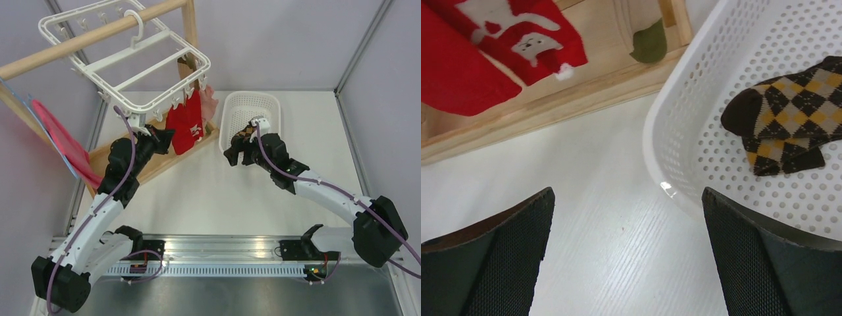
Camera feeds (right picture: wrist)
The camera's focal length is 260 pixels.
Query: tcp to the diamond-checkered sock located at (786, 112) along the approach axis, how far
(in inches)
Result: Close to 4.8in.
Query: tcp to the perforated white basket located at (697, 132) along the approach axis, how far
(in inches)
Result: Close to 5.7in.
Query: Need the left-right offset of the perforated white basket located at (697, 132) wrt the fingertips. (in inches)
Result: 3.3in right or so.
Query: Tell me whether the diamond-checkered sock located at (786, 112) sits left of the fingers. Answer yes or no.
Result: no
